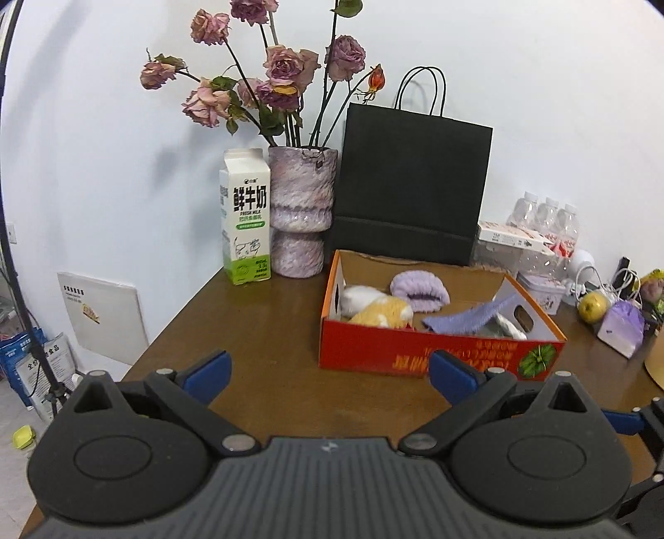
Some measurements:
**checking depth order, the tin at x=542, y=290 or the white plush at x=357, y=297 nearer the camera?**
the white plush

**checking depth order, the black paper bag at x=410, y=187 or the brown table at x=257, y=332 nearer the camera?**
the brown table

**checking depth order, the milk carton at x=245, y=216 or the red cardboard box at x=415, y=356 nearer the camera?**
the red cardboard box

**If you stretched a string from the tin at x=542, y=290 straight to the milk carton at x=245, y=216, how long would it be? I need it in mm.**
577 mm

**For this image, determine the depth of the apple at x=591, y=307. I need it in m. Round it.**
0.47 m

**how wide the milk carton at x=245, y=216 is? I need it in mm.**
83 mm

